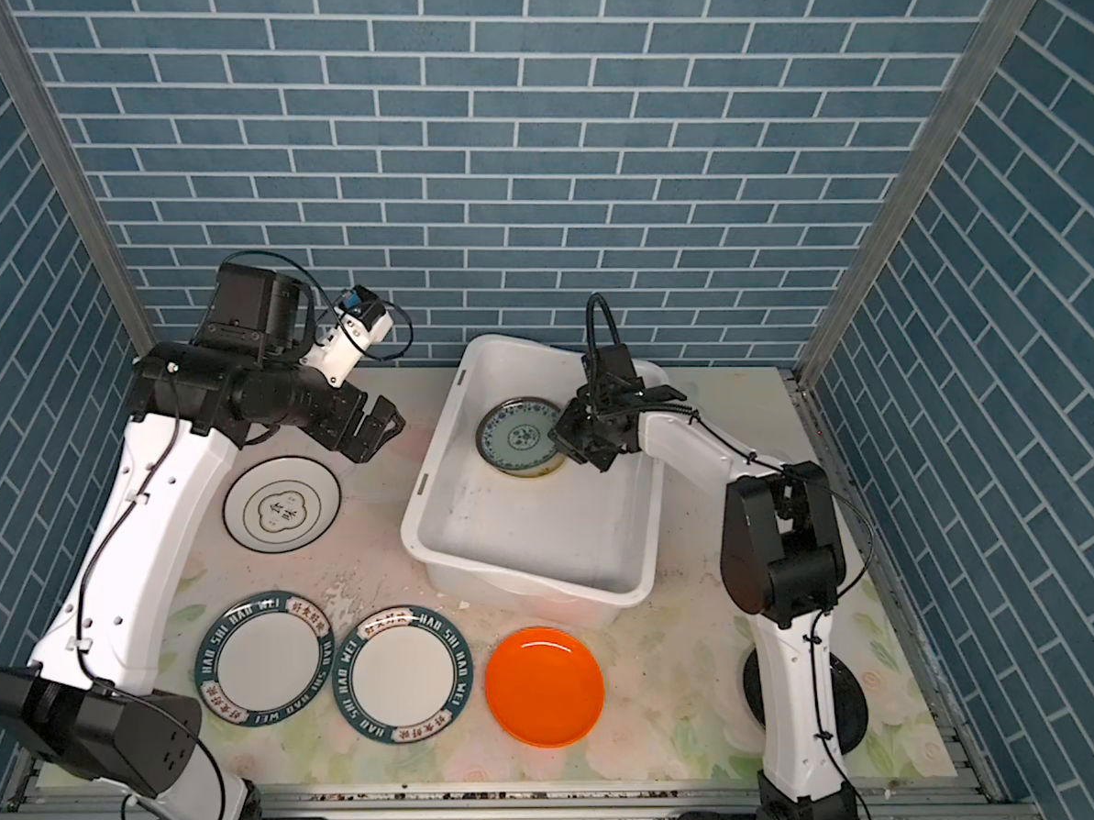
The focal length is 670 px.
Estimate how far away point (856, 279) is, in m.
1.100
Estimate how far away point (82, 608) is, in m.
0.422
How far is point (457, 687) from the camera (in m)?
0.860
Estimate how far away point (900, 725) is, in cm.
84.6
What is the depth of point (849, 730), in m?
0.824
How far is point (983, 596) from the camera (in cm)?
85.7
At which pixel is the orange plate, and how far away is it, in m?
(544, 684), 0.870 m
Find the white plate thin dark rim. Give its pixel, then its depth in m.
(284, 503), 1.048 m
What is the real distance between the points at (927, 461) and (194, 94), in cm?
112.8
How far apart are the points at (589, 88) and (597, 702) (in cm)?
79.2
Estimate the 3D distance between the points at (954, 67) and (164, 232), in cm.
112.5
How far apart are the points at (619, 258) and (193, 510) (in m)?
0.828
